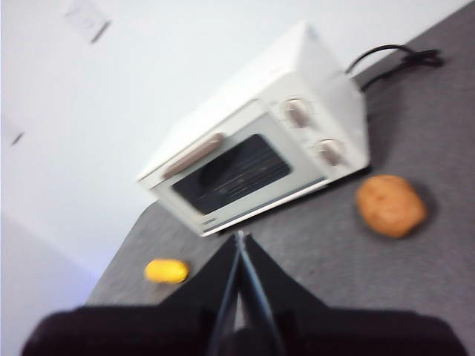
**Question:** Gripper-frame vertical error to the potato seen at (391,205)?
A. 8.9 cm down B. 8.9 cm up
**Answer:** A.

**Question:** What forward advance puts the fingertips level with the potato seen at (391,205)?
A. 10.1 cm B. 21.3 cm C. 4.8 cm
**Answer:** B.

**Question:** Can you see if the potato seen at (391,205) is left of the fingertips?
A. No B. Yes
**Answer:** A.

